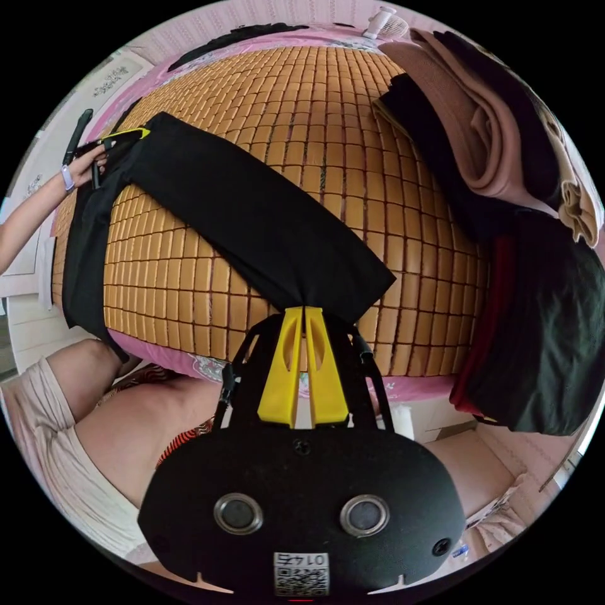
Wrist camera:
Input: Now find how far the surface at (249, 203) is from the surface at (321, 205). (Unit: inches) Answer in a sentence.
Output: The distance of the surface at (321, 205) from the surface at (249, 203) is about 3.3 inches.
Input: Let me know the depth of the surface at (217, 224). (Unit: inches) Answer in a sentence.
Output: Looking through the camera, the surface at (217, 224) is about 7.5 inches away.
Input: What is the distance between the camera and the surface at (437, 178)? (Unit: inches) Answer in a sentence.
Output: Along the camera's viewing axis, the surface at (437, 178) is 6.4 inches out.
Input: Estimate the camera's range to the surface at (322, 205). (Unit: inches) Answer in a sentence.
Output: The camera depth at the surface at (322, 205) is 7.3 inches.
